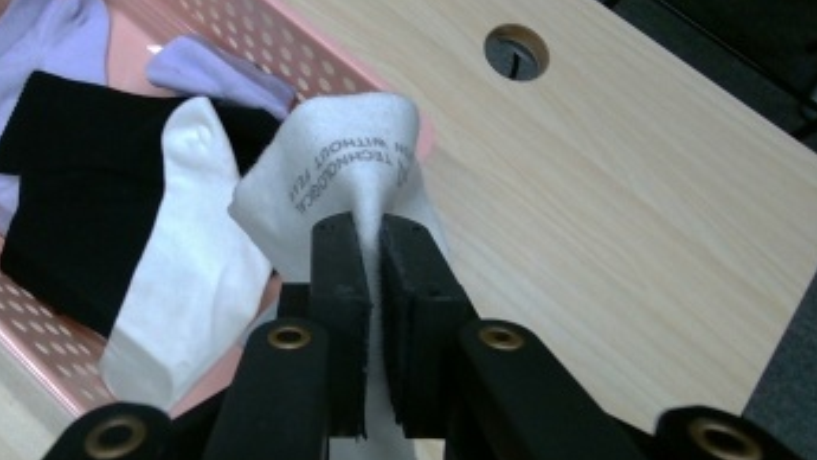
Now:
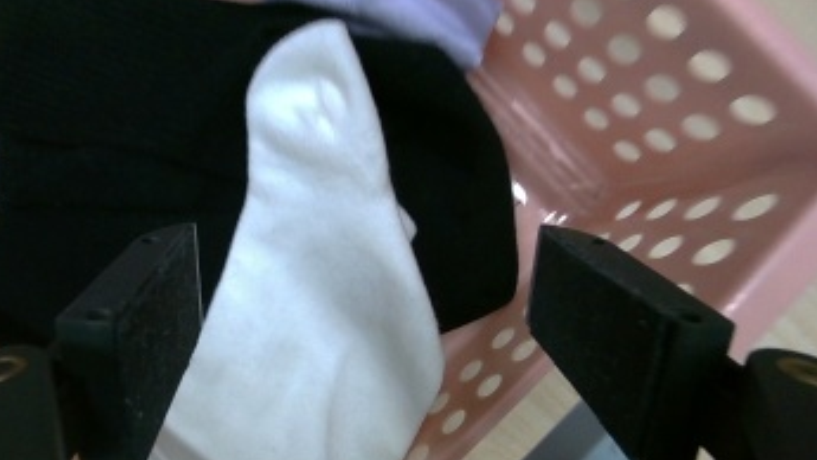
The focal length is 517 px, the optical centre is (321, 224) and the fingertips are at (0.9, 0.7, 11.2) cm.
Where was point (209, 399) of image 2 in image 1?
[143, 308]
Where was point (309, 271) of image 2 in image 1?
[199, 230]
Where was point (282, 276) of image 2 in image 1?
[185, 234]
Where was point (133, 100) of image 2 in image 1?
[100, 146]
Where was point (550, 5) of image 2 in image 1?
[313, 85]
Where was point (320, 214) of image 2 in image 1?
[204, 196]
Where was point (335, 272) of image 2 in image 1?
[214, 228]
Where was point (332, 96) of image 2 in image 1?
[205, 132]
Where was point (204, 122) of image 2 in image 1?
[139, 152]
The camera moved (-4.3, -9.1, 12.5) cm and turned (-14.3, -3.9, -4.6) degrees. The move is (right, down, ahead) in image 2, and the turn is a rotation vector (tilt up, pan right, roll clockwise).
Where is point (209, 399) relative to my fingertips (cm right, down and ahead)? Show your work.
In image 1: (143, 308)
Lens distortion: small
With the camera's turn undone = (143, 308) rotated by (14.3, 3.9, 4.6) degrees = (182, 165)
Shift in y = 165 - 399 = -234 px
Pixels from centre = 165 - 224 = -59 px
Depth = (focal length * move down - pixels from centre * move ahead) / shift = (517 * (-9.1) - (-59) * 12.5) / (-234) = (-4704.7 - (-737.5)) / (-234) = -3967.2 / (-234) = 17.0 cm
Right of the camera = (x - centre x) * depth / focal length = (209 - 321) * 17.0 / 517 = -3.7 cm
Down from the camera = (y - centre y) * depth / focal length = (399 - 224) * 17.0 / 517 = 5.8 cm
Offset = (right, down, depth) - fingertips = (-3.7, 5.8, 17.0) - (0.9, 0.7, 11.2) = (-4.6, 5.1, 5.8) cm
Between the fingers? no
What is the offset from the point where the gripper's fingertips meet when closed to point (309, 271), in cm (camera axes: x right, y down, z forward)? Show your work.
In image 1: (199, 230)
Lens distortion: small
With the camera's turn undone = (199, 230) rotated by (14.3, 3.9, 4.6) degrees = (238, 91)
Shift in y = 91 - 271 = -180 px
Pixels from centre = 91 - 224 = -133 px
Depth = (focal length * move down - pixels from centre * move ahead) / shift = (517 * (-9.1) - (-133) * 12.5) / (-180) = (-4704.7 - (-1662.5)) / (-180) = -3042.2 / (-180) = 16.9 cm
Right of the camera = (x - centre x) * depth / focal length = (309 - 321) * 16.9 / 517 = -0.4 cm
Down from the camera = (y - centre y) * depth / focal length = (271 - 224) * 16.9 / 517 = 1.5 cm
Offset = (right, down, depth) - fingertips = (-0.4, 1.5, 16.9) - (0.9, 0.7, 11.2) = (-1.3, 0.8, 5.7) cm
Between the fingers? no
